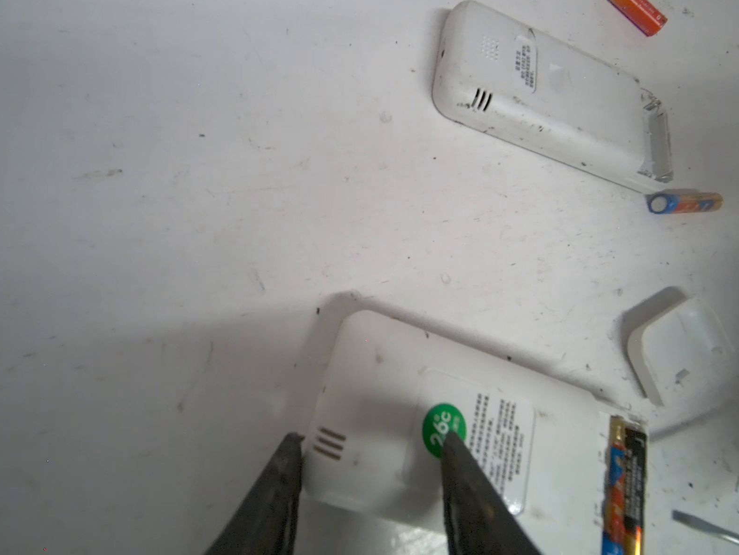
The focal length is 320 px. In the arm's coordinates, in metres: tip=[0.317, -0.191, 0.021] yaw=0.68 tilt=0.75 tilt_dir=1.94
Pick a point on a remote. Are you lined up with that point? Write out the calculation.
Remote: at (373, 372)
Spot straight below the gripper: (366, 449)
Gap right in the picture: about 0.001 m
Gap up in the picture: about 0.021 m
Picture right, in the arm's axes = (cos(yaw), sin(yaw)) = (cos(0.68), sin(0.68)) = (0.778, 0.629)
Picture up, in the arm's axes = (-sin(yaw), cos(yaw)) = (-0.629, 0.778)
Move = gap right * picture right + gap up * picture up = 0.001 * (0.778, 0.629) + 0.021 * (-0.629, 0.778) = (-0.012, 0.017) m
New position = tip + move = (0.317, -0.191) + (-0.012, 0.017) = (0.305, -0.174) m
Distance to move = sqrt((-0.012)^2 + 0.017^2) = 0.021 m
Lined up (within 0.02 m)? 0.021 >= 0.02, so no
